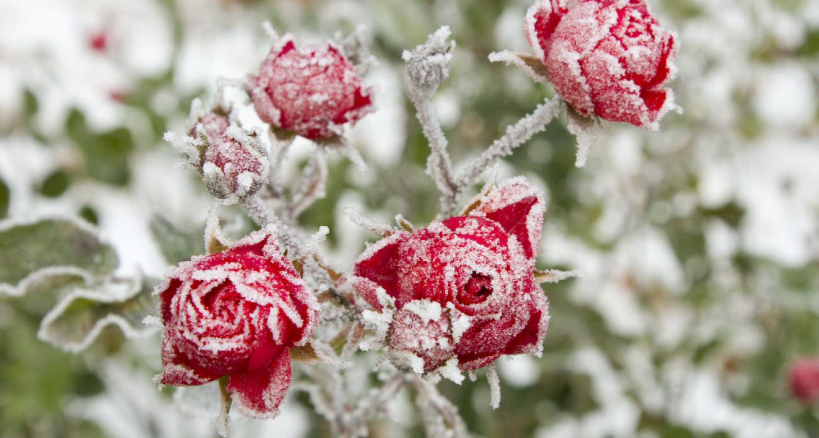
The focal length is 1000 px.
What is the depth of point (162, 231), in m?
0.265
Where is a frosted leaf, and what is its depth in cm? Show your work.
Position in the image: (97, 314)
Edge pixels: (37, 333), (150, 298)
Size in the image = √((150 − 37)² + (333 − 298)²) = 118 px
True size ≈ 3.1 cm
Distance = focal length × true size ÷ size in the image = 1000 × 3.1 ÷ 118 = 26.3 cm
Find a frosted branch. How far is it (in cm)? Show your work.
Position in the image: (421, 93)
Edge pixels: (429, 36), (442, 208)
Size in the image = √((442 − 429)² + (208 − 36)²) = 172 px
True size ≈ 3.6 cm
Distance = focal length × true size ÷ size in the image = 1000 × 3.6 ÷ 172 = 20.9 cm
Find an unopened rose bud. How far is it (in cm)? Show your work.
Position in the image: (308, 89)
Edge pixels: (249, 76), (372, 106)
Size in the image = √((372 − 249)² + (106 − 76)²) = 127 px
True size ≈ 2.8 cm
Distance = focal length × true size ÷ size in the image = 1000 × 2.8 ÷ 127 = 22.0 cm
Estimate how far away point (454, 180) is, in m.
0.219
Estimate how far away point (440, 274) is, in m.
0.193
